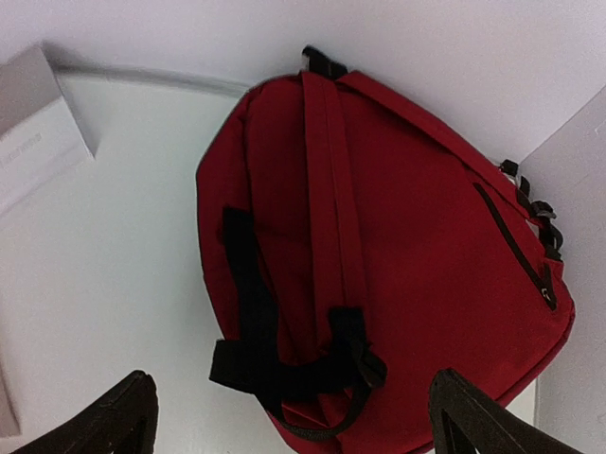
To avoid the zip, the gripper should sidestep left.
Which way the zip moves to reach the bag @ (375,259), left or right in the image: left.
